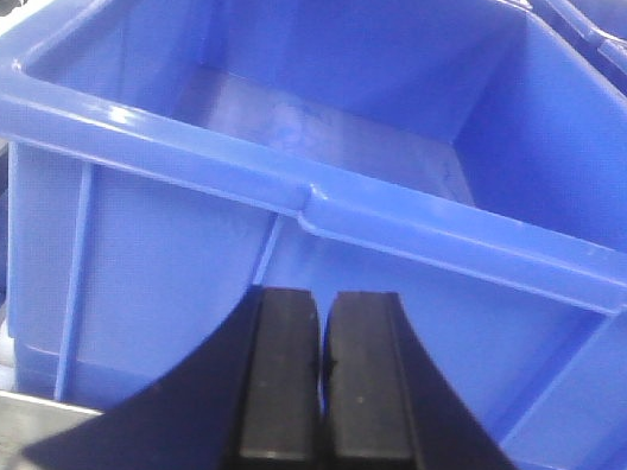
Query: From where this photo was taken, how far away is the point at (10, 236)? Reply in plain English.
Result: Somewhere near 231 mm.
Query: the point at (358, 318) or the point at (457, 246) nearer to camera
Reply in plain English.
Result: The point at (358, 318) is in front.
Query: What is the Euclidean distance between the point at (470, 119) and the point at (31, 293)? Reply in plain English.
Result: Close to 531 mm.
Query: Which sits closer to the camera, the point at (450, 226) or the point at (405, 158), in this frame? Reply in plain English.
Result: The point at (450, 226) sits closer.
